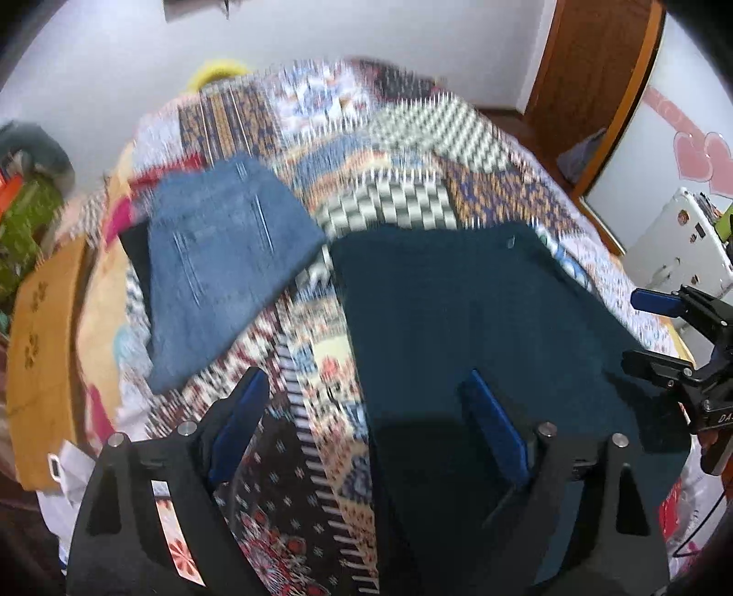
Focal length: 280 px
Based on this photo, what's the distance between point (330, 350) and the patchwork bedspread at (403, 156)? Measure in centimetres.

I get 24.8 centimetres.

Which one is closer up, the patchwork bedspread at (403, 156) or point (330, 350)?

Point (330, 350) sits closer.

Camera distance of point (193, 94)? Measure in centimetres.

About 43.2 centimetres.

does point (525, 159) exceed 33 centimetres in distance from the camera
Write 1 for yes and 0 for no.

1

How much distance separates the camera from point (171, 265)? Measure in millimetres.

Its depth is about 273 millimetres.

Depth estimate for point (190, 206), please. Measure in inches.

I'd estimate 12.3 inches.

